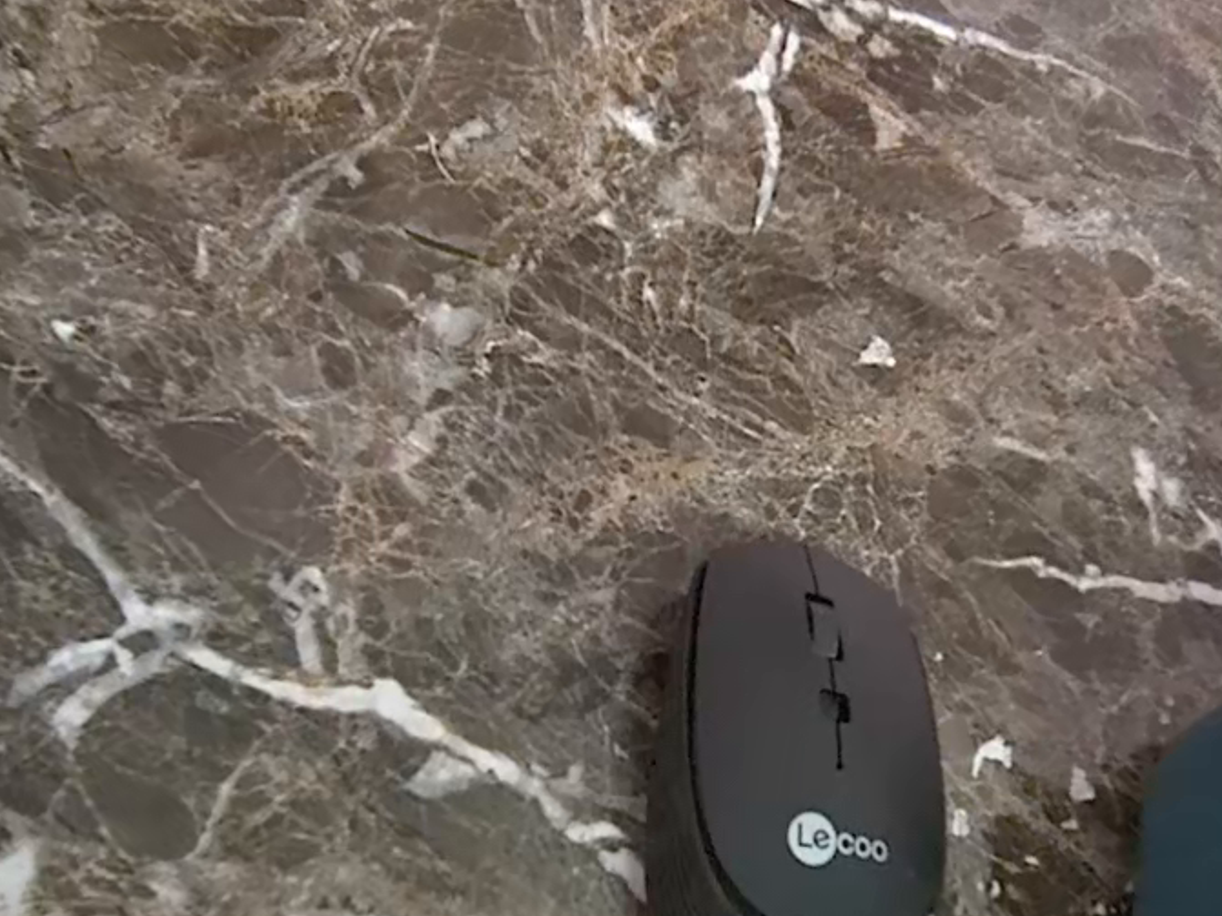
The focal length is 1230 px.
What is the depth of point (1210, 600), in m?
0.327
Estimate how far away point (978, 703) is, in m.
0.287
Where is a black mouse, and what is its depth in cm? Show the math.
Pixel: (798, 798)
Edge pixels: (652, 779), (946, 808)
Size in the image = √((946 - 652)² + (808 - 779)²) = 295 px
Physical size ≈ 5.8 cm
Depth = focal length · physical size / size in the image = 1230 · 5.8 / 295 = 24.2 cm
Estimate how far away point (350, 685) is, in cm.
23.5
